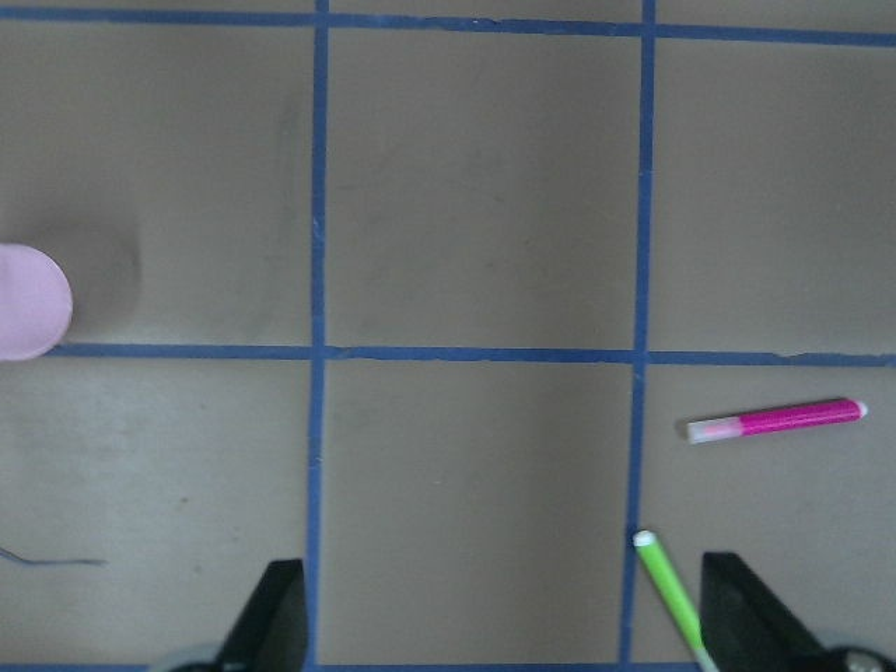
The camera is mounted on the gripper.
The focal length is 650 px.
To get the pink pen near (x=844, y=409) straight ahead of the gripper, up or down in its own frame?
Down.
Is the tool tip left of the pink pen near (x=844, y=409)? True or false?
True.
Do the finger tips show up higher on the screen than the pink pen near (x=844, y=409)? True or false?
False.
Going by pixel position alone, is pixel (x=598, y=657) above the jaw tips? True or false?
False.
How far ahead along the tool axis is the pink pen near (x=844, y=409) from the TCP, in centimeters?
~33 cm.
